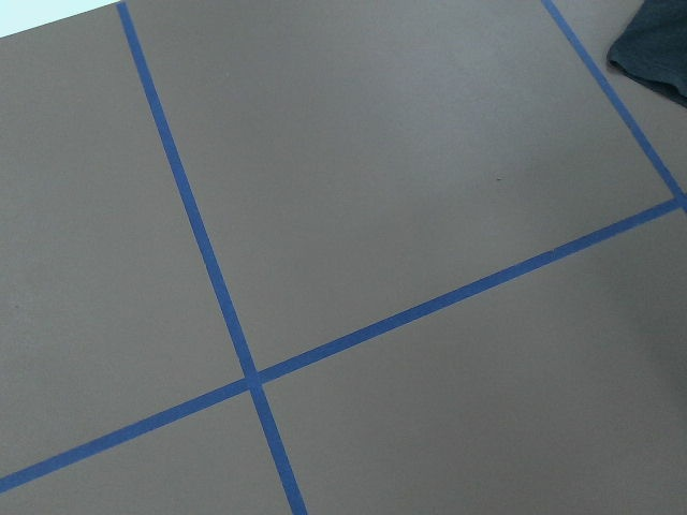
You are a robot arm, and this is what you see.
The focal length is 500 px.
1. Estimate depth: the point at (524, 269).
Approximately 16.5 inches
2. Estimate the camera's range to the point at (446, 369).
Approximately 15.4 inches
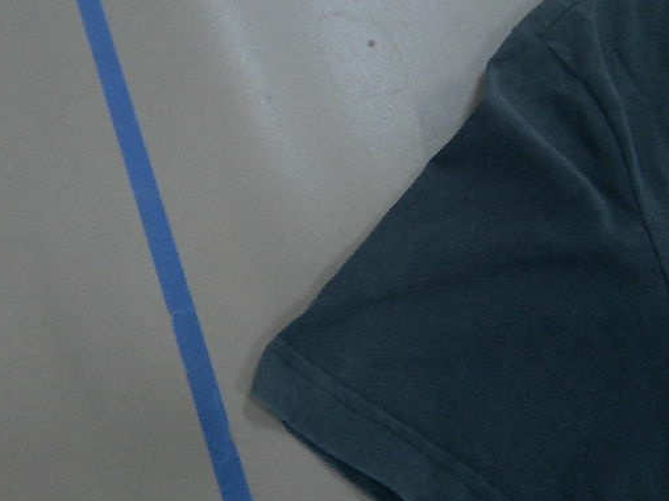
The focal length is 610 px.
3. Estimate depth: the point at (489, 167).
Approximately 11.0 inches
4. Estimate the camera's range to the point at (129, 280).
Approximately 9.2 inches
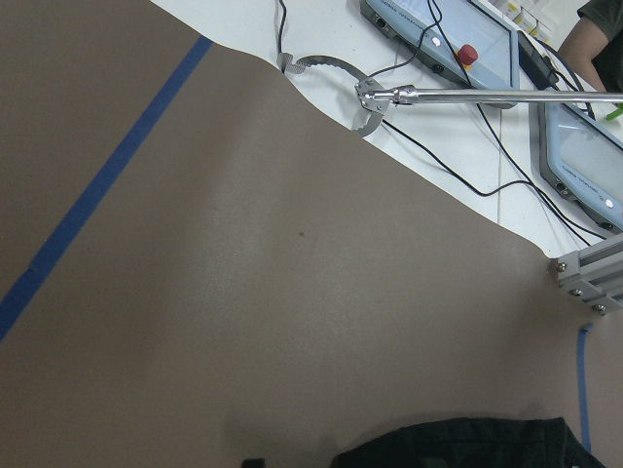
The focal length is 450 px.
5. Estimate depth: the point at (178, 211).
Approximately 10.6 inches
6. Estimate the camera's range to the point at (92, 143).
Approximately 10.3 inches
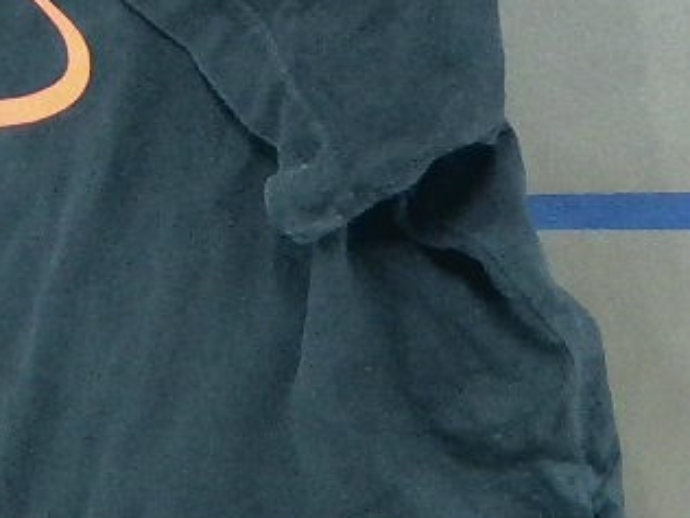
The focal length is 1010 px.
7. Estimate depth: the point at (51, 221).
Approximately 11.7 inches
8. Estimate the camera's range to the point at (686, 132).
Approximately 10.2 inches
